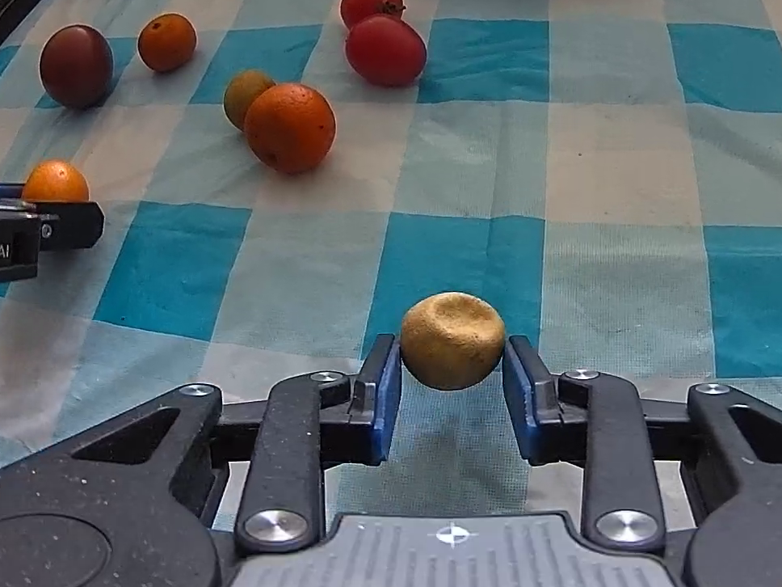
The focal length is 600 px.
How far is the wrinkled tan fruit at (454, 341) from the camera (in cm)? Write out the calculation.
True span ~ 2.3 cm
Opposite edges: (400, 341), (504, 341)
Span in pixels = 504 - 400 = 104 px
Distance from the camera = focal length * true span / span in pixels = 600 * 2.3 / 104 = 13.3 cm
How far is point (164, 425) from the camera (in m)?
0.079
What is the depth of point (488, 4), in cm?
27.3
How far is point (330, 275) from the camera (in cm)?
19.8
